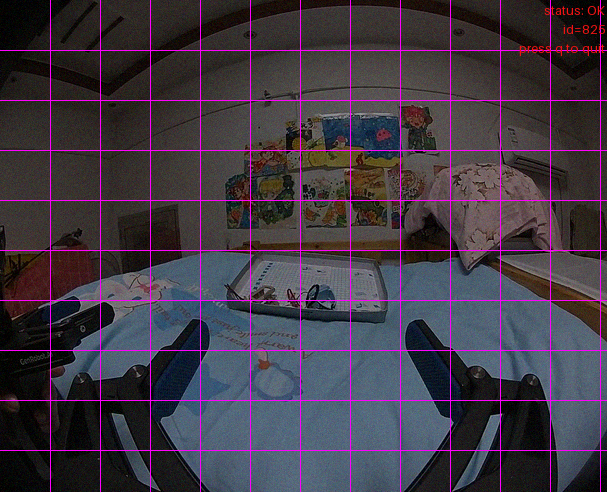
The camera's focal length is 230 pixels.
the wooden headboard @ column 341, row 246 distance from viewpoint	142.7 centimeters
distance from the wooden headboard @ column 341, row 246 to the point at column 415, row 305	98.7 centimeters
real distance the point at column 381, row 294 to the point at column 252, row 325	30.5 centimeters
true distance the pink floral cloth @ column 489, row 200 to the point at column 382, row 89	119.1 centimeters
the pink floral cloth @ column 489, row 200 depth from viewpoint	55.3 centimeters
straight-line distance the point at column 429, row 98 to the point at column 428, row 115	15.1 centimeters
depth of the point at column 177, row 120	156.6 centimeters
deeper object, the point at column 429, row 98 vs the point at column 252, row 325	the point at column 429, row 98
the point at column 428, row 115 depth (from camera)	120.6 centimeters
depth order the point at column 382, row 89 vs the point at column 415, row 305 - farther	the point at column 382, row 89
